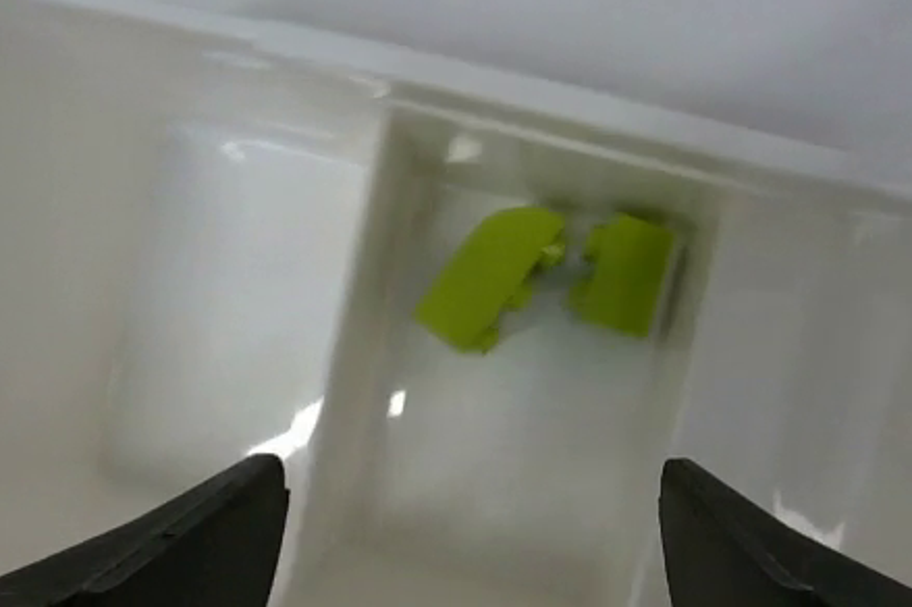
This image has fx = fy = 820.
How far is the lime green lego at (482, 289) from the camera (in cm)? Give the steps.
True span ~ 4.6 cm
Opposite edges: (444, 339), (545, 207)
Apparent span = sqrt((545 - 444)**2 + (339 - 207)**2) = 166 px
Distance from the camera = focal length * true span / apparent span = 820 * 4.6 / 166 = 22.7 cm
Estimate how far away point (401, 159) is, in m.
0.22
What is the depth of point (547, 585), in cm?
26.8
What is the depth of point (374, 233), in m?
0.21
